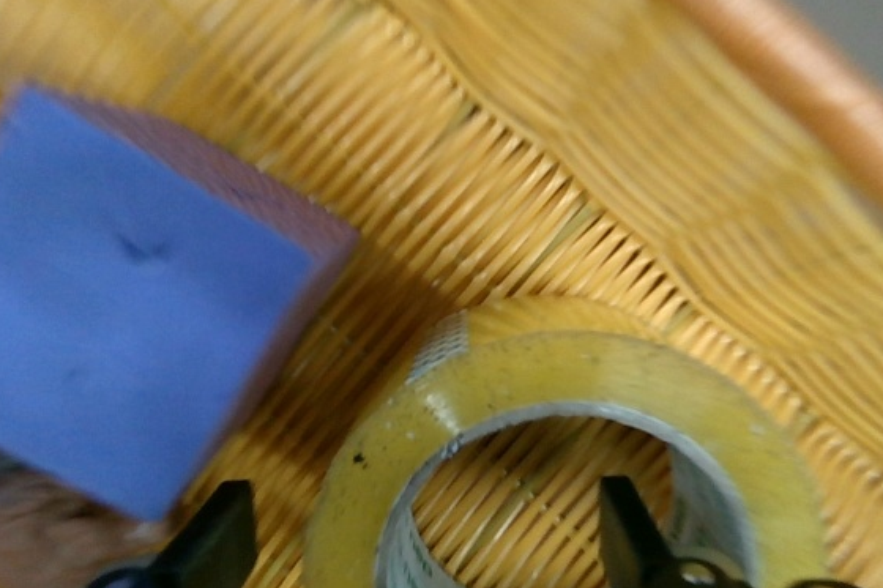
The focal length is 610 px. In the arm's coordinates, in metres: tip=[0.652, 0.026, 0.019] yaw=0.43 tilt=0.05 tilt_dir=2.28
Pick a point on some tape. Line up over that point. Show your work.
Tape: at (519, 360)
Spot straight below the gripper: (432, 464)
Offset right in the image: about 0.021 m
Offset up in the image: about 0.044 m
Image right, in the arm's axes = (cos(yaw), sin(yaw)) = (cos(0.43), sin(0.43)) = (0.909, 0.417)
Image up, in the arm's axes = (-sin(yaw), cos(yaw)) = (-0.417, 0.909)
Move = offset right * image right + offset up * image up = 0.021 * (0.909, 0.417) + 0.044 * (-0.417, 0.909) = (0.001, 0.049) m
Target = tip + move = (0.652, 0.026) + (0.001, 0.049) = (0.653, 0.075) m
Length of the move = sqrt(0.001^2 + 0.049^2) = 0.049 m
Already lined up (within 0.02 m)? 0.049 >= 0.02, so no
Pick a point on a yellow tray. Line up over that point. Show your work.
Yellow tray: at (533, 84)
Spot straight below the gripper: (432, 464)
Offset right in the image: about 0.027 m
Offset up in the image: about 0.105 m
Image right, in the arm's axes = (cos(yaw), sin(yaw)) = (cos(0.43), sin(0.43)) = (0.909, 0.417)
Image up, in the arm's axes = (-sin(yaw), cos(yaw)) = (-0.417, 0.909)
Move = offset right * image right + offset up * image up = 0.027 * (0.909, 0.417) + 0.105 * (-0.417, 0.909) = (-0.019, 0.107) m
Target = tip + move = (0.652, 0.026) + (-0.019, 0.107) = (0.633, 0.133) m
Length of the move = sqrt((-0.019)^2 + 0.107^2) = 0.109 m
Already lined up (within 0.02 m)? 0.109 >= 0.02, so no
